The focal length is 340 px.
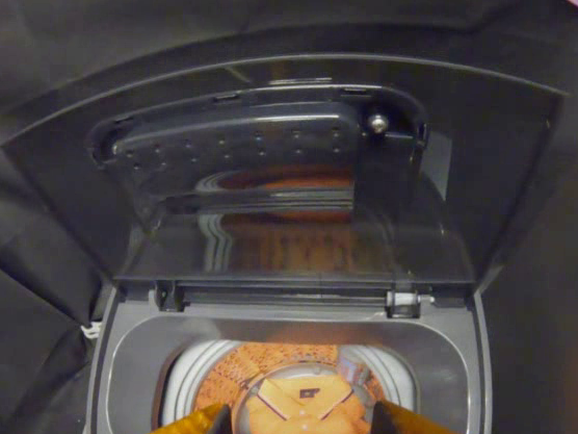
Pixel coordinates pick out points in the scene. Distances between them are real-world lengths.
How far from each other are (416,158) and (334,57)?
8.0 cm

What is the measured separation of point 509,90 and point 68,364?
126.0 cm

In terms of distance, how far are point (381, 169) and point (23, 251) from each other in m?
0.865

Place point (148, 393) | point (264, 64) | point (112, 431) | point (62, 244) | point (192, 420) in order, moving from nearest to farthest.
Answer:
1. point (192, 420)
2. point (264, 64)
3. point (112, 431)
4. point (148, 393)
5. point (62, 244)

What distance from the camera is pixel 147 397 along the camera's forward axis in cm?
28.1

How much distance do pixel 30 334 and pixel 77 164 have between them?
35.21 inches

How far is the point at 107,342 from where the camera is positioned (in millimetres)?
288

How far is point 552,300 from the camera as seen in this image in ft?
0.715

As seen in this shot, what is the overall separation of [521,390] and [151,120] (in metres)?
0.379

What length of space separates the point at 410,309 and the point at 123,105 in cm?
28.5

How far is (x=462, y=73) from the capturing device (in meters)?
0.137

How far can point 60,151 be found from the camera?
191 mm

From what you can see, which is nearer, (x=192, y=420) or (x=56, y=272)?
(x=192, y=420)

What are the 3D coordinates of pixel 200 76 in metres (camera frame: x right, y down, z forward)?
(-0.046, -0.086, 0.157)

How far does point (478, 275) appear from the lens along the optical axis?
0.249 metres

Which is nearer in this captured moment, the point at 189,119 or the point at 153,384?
the point at 189,119

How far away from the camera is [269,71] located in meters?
0.154

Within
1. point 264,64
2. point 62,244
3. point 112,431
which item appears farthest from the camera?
point 62,244

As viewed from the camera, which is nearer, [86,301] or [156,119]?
[156,119]

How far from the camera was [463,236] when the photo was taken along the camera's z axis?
0.726 ft

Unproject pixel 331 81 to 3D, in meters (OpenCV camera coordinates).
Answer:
(0.019, -0.079, 0.155)

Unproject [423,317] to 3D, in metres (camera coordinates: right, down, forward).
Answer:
(0.120, 0.099, 0.267)

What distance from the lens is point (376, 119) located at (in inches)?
6.57
